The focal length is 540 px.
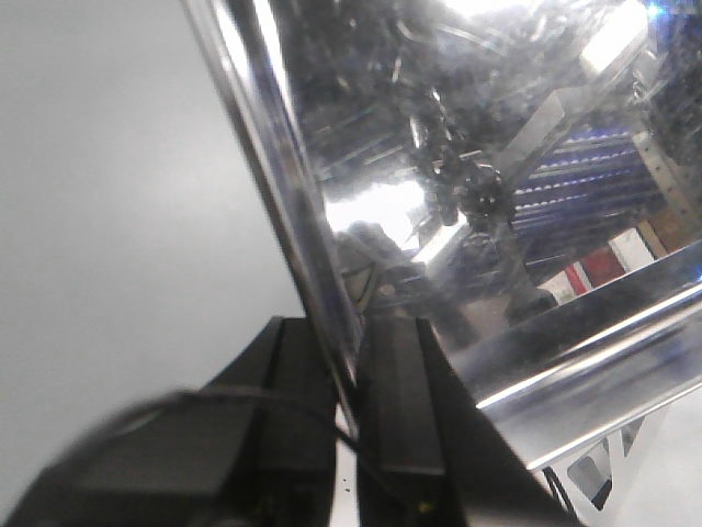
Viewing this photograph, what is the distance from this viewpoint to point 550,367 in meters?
0.182

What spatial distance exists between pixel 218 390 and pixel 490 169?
118 millimetres

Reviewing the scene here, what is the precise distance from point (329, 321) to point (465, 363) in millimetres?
75

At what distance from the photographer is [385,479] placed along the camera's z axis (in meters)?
0.075

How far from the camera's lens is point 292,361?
103 mm

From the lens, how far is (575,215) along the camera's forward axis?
0.597 ft

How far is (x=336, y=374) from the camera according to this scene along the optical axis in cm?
10.5

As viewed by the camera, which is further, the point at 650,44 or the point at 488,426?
the point at 650,44

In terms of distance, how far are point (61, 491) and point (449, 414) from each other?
5.5 cm

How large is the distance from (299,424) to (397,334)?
0.113 ft

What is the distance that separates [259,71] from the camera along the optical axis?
14.8 centimetres

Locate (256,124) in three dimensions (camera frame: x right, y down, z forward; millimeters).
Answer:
(-23, -32, 152)

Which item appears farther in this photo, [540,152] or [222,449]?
[540,152]

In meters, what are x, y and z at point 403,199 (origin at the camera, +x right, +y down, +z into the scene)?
(0.020, -0.012, 0.165)

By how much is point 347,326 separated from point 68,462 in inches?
3.38

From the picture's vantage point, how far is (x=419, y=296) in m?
0.166

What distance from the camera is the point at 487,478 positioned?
7.0cm

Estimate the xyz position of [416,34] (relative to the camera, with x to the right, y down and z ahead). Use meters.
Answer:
(0.022, -0.058, 0.154)

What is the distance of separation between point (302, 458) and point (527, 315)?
0.124 metres

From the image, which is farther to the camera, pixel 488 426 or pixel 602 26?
pixel 602 26

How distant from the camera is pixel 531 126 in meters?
0.171
